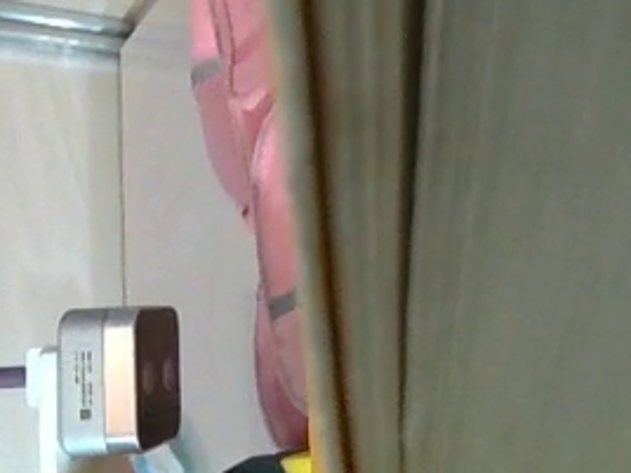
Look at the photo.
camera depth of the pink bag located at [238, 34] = 0.459 m
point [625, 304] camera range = 0.048 m
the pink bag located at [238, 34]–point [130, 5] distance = 0.411 m
